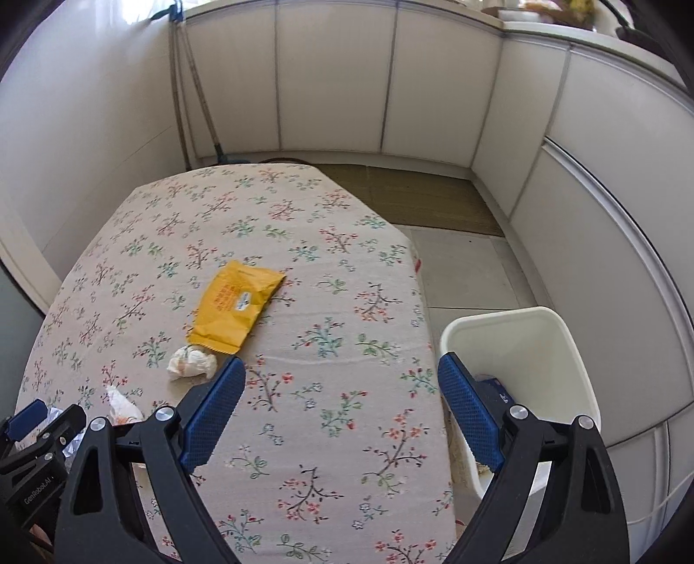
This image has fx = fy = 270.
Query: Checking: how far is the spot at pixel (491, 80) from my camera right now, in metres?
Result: Close to 0.662m.
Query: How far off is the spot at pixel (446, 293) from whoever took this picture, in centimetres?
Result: Close to 65.8cm.
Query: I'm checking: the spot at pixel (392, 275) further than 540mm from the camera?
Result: No
